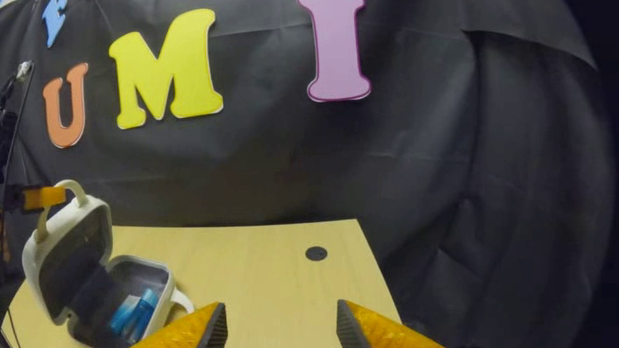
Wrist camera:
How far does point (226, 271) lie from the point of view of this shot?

642 mm

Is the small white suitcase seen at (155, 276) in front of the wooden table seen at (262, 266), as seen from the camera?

Yes

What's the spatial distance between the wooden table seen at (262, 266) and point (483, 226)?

765 mm

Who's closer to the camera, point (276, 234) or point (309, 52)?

Point (309, 52)

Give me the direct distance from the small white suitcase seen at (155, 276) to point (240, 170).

411 mm

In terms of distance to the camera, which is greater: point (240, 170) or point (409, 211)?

Point (409, 211)

